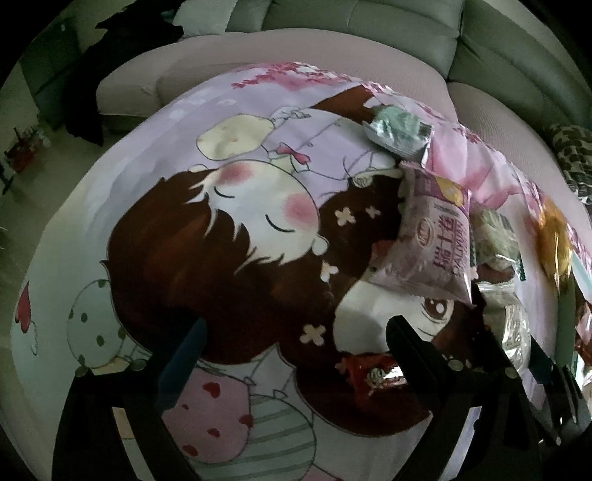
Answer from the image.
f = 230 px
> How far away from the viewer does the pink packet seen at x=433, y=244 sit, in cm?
10.9 cm
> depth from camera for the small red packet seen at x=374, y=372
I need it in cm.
10.6 cm
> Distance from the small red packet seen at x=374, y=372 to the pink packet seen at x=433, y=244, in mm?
77 mm
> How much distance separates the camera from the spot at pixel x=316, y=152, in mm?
160 mm
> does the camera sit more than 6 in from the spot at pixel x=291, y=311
No
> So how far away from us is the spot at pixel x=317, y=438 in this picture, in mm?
88 mm
